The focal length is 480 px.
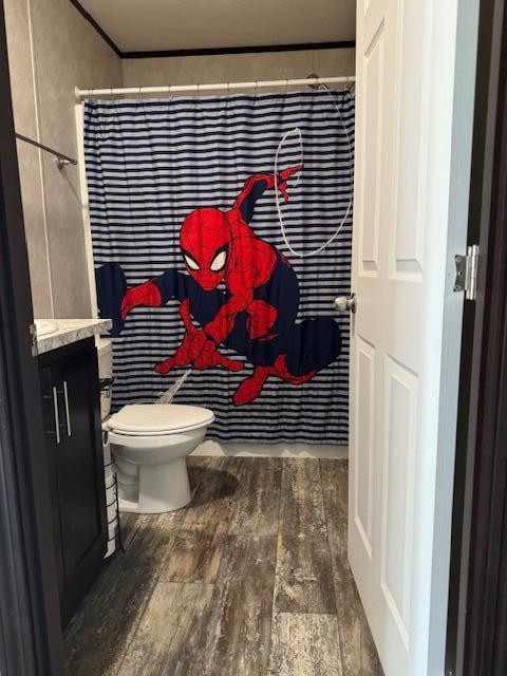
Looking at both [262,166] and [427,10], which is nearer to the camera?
[427,10]

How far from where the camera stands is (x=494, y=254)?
69cm

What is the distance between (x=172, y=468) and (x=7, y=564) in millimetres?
1315

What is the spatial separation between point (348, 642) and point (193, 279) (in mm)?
1766

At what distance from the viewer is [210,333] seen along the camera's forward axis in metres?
2.58

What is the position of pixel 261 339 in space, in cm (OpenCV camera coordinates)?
(4, 1, 256)

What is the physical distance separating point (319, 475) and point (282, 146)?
168 centimetres

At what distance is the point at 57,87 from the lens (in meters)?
2.20

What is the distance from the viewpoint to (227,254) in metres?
2.49

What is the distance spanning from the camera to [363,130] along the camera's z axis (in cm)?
140

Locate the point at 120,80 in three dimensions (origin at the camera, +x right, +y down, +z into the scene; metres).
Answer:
(-0.82, -1.59, 2.94)

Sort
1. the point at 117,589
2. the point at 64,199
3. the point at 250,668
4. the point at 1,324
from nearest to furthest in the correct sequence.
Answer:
the point at 1,324 < the point at 250,668 < the point at 117,589 < the point at 64,199

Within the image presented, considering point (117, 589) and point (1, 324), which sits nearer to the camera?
point (1, 324)

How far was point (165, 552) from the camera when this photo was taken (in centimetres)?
182

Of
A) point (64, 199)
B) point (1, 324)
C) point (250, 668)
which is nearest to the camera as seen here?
point (1, 324)

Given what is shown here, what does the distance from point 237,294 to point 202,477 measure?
0.97m

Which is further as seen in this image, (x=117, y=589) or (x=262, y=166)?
(x=262, y=166)

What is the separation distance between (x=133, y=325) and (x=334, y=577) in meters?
1.60

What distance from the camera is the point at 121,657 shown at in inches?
52.3

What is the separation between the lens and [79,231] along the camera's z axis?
247cm

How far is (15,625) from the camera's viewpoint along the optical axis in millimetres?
852

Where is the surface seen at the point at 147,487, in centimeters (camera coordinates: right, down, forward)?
(-47, 67, 213)

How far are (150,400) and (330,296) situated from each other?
1.14 m
